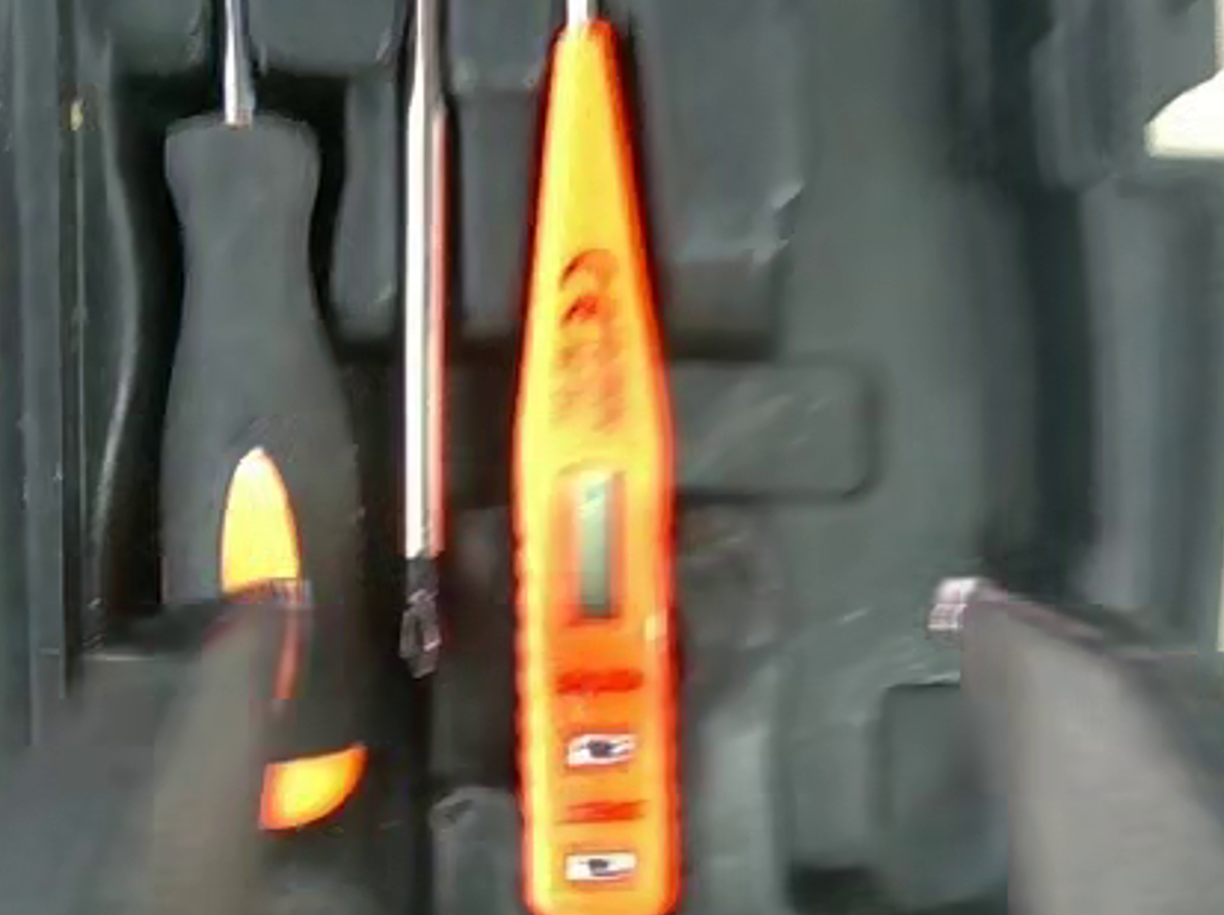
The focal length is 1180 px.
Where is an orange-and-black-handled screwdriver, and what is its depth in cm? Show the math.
Location: (597, 410)
Edges: (521, 394), (666, 392)
Span in the image = √((666 − 521)² + (394 − 392)²) = 145 px
True span ≈ 1.8 cm
Depth = focal length × true span / span in the image = 1180 × 1.8 / 145 = 14.6 cm
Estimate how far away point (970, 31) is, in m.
0.16
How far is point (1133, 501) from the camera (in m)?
0.15
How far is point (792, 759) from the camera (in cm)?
16.2
